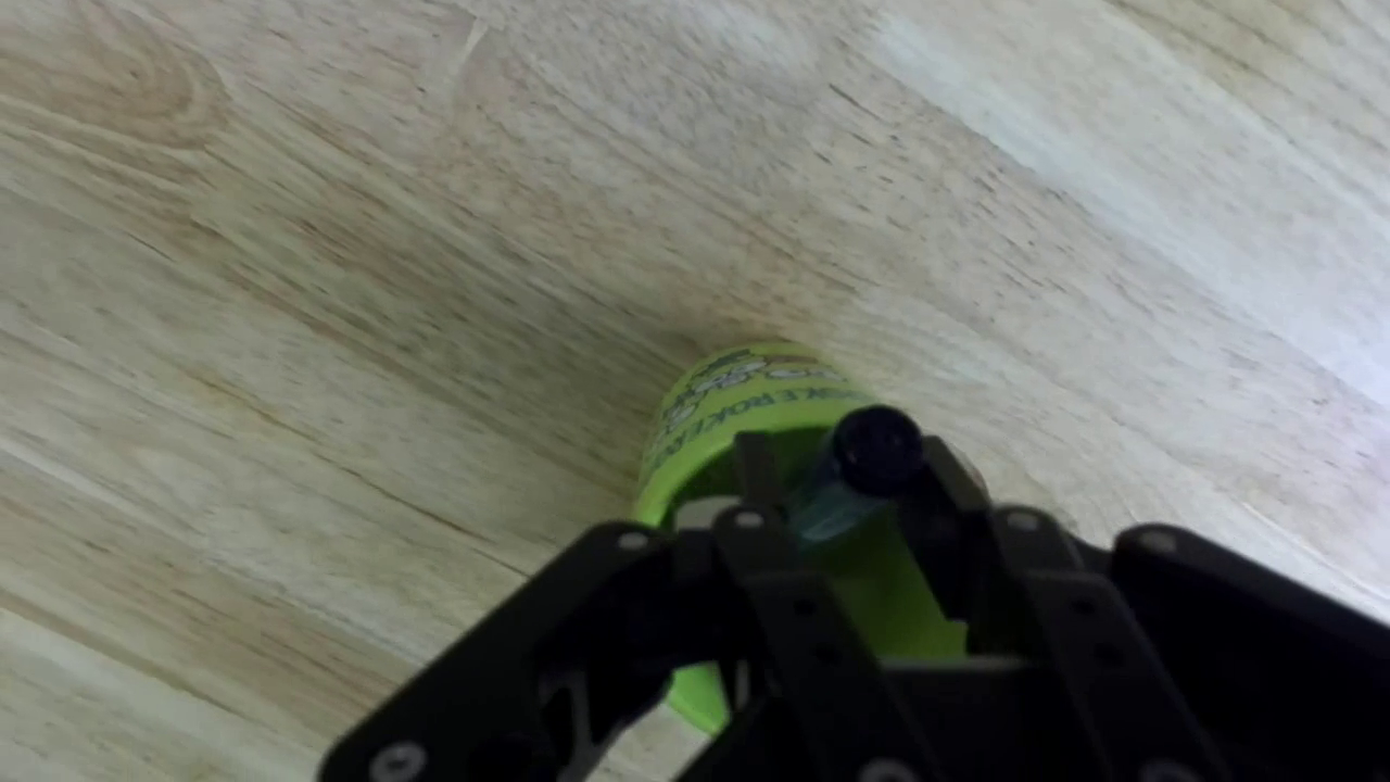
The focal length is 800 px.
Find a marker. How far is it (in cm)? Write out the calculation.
Location: (877, 450)
Endpoints: (824, 443), (880, 510)
Apparent size = √((880 − 824)² + (510 − 443)²) = 87 px
True size ≈ 1.8 cm
Depth = focal length × true size / apparent size = 800 × 1.8 / 87 = 16.6 cm
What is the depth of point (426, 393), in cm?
26.4
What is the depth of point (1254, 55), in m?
0.245
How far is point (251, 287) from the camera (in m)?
0.254
